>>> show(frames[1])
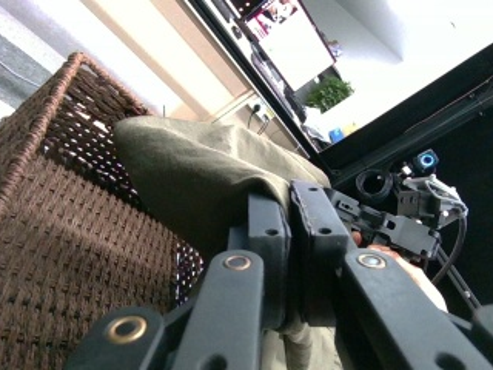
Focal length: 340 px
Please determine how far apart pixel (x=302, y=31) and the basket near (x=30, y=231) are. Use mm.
2020 mm
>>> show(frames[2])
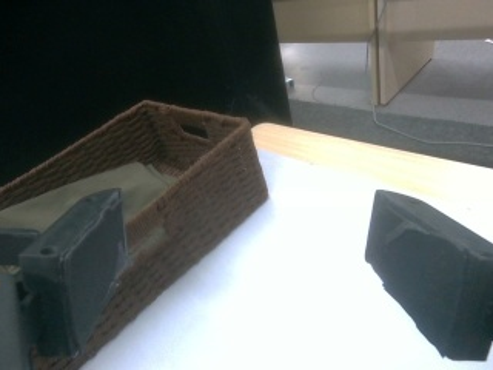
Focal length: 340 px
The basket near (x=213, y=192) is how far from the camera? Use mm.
395 mm
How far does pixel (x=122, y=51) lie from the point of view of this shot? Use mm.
1212 mm
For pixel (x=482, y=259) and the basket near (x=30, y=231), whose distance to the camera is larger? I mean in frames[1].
pixel (x=482, y=259)
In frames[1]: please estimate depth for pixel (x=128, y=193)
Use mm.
453 mm
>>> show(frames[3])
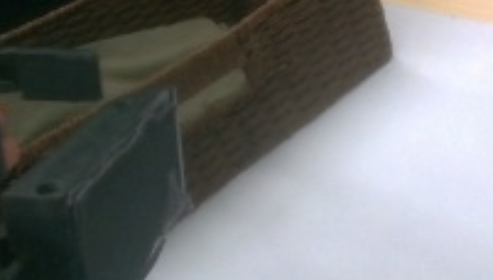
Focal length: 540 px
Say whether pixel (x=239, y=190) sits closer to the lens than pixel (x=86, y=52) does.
no
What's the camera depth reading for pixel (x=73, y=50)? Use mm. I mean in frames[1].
1815 mm
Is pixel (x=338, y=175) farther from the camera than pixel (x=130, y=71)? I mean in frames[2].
no
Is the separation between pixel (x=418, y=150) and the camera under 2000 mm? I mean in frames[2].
yes
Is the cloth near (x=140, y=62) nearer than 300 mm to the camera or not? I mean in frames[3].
no
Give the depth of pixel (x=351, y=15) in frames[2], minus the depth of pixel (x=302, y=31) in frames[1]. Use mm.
-383 mm
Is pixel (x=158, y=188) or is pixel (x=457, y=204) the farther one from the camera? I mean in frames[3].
pixel (x=457, y=204)
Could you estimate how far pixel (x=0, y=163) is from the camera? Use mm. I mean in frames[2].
1015 mm
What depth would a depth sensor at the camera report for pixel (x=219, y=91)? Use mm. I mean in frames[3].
422 mm
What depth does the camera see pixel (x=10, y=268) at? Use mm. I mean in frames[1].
280 mm
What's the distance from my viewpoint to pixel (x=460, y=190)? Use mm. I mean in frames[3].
348 mm
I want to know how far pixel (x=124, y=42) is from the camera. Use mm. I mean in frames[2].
1206 mm
